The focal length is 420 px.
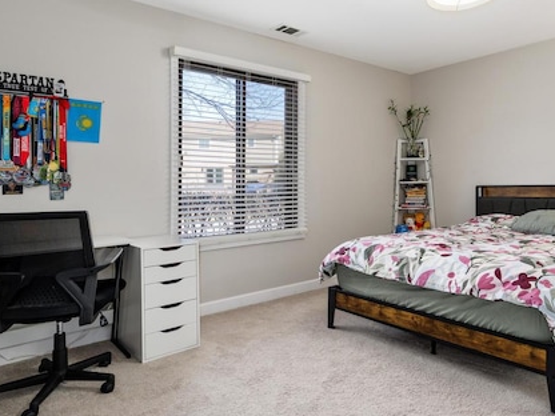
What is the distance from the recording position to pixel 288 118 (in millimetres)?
4058

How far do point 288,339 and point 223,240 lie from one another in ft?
3.47

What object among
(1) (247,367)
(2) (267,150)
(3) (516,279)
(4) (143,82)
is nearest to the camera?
(3) (516,279)

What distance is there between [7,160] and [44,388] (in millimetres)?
1383

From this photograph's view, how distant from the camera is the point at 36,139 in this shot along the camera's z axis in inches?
113

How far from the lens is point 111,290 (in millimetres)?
2509

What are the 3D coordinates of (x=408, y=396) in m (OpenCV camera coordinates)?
(0.68, 0.95, 2.18)

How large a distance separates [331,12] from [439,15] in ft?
2.95

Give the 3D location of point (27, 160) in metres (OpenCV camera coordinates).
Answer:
(-1.57, -0.31, 2.85)

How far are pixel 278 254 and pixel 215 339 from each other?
3.84 ft

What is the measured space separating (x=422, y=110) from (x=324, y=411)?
393 cm

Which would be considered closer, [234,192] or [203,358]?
[203,358]

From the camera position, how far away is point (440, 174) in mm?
4821

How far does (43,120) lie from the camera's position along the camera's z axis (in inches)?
114

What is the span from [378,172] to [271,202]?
4.97 feet

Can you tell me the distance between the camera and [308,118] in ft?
13.6

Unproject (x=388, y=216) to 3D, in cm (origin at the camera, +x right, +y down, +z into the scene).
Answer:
(135, 10, 498)

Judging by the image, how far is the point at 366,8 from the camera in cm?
317

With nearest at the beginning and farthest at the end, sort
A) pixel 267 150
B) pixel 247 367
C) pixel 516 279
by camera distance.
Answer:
1. pixel 516 279
2. pixel 247 367
3. pixel 267 150

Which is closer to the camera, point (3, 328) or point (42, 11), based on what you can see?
point (3, 328)

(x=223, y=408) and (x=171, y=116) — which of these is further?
(x=171, y=116)

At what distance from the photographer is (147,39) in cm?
325

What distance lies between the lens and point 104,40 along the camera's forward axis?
3.08 m
